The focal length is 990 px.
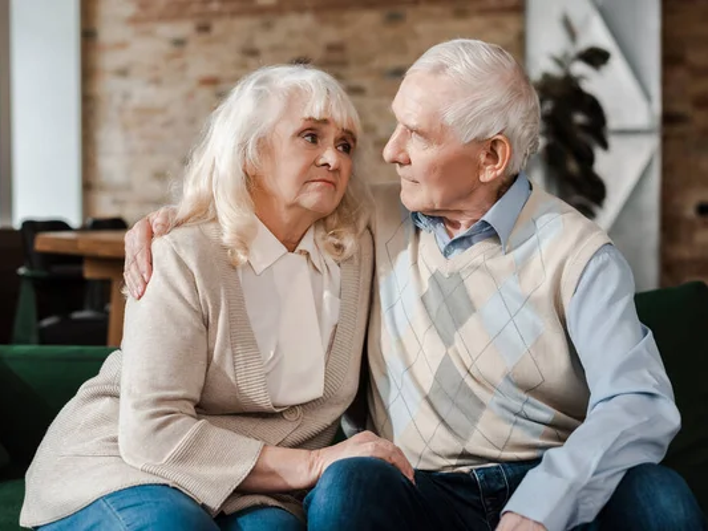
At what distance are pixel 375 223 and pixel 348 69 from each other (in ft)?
19.1

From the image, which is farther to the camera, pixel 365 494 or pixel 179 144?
pixel 179 144

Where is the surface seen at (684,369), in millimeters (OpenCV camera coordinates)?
(744, 235, 2237)

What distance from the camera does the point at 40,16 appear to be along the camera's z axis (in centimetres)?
801

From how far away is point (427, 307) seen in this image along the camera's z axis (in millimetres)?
1838

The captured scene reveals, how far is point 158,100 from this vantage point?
8.01 metres

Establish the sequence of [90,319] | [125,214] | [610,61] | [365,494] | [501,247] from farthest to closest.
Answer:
[125,214]
[610,61]
[90,319]
[501,247]
[365,494]

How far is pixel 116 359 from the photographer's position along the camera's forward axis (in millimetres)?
1958

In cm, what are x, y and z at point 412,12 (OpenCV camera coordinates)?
(44, -190, 748)

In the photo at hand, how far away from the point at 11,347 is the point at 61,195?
19.6ft

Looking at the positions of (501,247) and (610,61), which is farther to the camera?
(610,61)

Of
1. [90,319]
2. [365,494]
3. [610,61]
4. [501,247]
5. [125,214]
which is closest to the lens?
[365,494]

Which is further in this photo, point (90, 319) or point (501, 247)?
point (90, 319)

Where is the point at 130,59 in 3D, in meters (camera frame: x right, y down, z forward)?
(-1.82, -1.69, 8.12)

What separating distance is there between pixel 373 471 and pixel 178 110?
6792mm

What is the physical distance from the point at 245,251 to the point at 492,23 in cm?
590

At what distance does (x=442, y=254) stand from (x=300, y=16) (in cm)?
617

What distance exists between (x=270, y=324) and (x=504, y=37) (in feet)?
19.3

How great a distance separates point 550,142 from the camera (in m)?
6.65

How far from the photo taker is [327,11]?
7.66m

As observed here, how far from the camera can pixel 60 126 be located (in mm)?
8170

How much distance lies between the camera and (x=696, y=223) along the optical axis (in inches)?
283

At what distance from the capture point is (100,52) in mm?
8194
